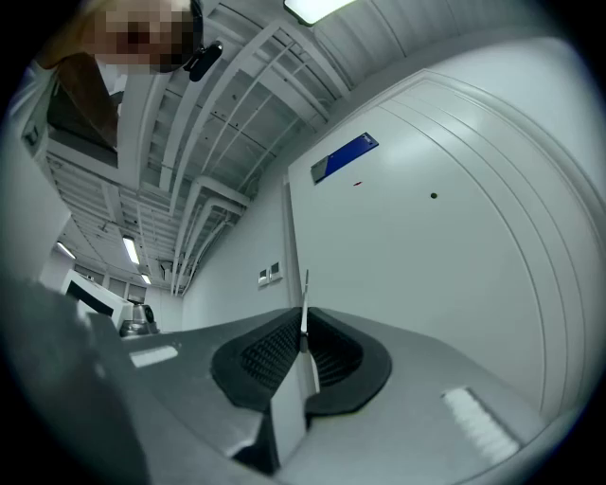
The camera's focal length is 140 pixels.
Please compare the surface at (247, 203) and the surface at (285, 109) and say which is nearer to the camera. surface at (285, 109)
does the surface at (258, 180) sit further than 200 cm away from the lens
Reply YES or NO. NO
Compute the depth of the surface at (228, 180) in camera coordinates. Use cm. Number only. 130.1
camera to the surface at (184, 162) distance pls
Use cm. Number only. 76.3
Tell me the distance from the viewpoint to the surface at (252, 203). Use cm. Number only. 118.7
